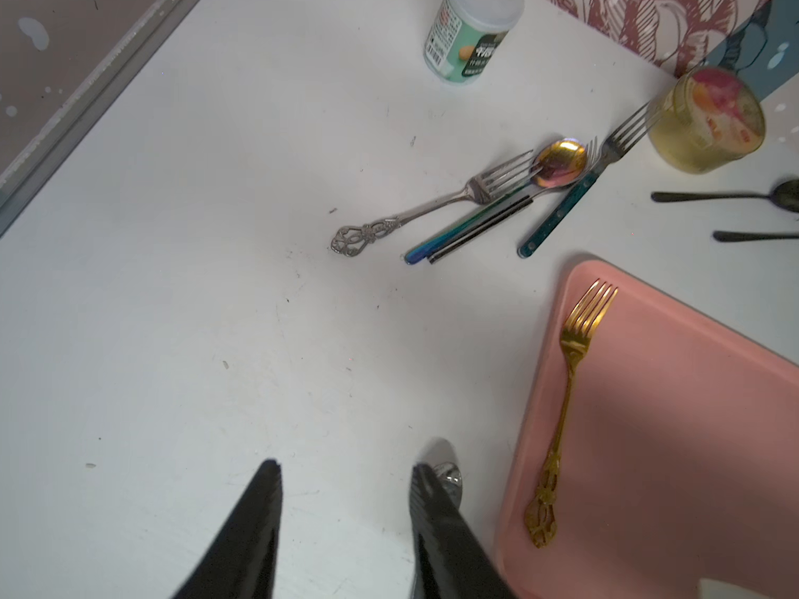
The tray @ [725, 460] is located 40 cm from the end effector's fingertips.
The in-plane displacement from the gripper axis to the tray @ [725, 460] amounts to 33 cm to the right and 18 cm down.
